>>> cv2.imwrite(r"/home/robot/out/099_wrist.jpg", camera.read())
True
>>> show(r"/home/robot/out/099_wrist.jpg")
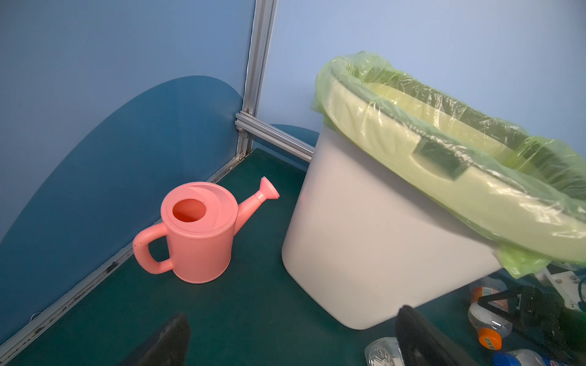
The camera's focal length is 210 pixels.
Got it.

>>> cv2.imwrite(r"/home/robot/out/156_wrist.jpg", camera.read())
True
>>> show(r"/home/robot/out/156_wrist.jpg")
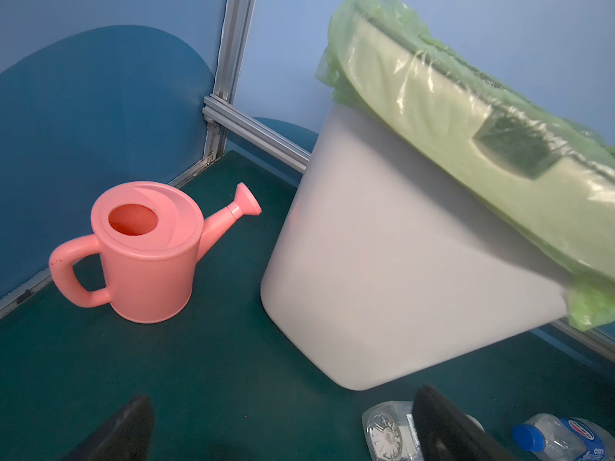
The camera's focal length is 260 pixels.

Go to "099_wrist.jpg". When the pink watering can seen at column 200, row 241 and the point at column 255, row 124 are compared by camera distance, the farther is the point at column 255, row 124.
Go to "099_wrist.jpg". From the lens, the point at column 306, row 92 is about 48.2 cm away.
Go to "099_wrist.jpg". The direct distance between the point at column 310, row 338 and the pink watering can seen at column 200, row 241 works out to 21.4 cm.
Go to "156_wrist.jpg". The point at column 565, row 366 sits 60.4 cm from the camera.
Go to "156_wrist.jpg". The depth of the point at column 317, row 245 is 23.5 cm.
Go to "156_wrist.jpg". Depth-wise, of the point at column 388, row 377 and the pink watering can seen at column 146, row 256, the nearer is the pink watering can seen at column 146, row 256.
